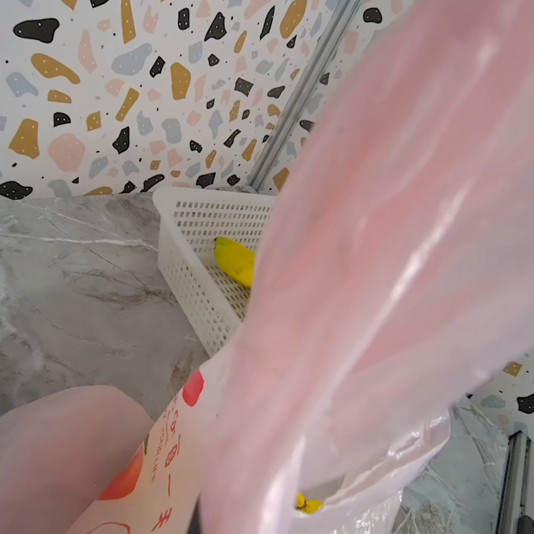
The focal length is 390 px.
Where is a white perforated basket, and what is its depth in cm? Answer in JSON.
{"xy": [203, 215], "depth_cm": 58.4}
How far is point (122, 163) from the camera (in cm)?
65.2
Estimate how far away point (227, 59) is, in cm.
66.4
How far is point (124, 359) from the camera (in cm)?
43.7
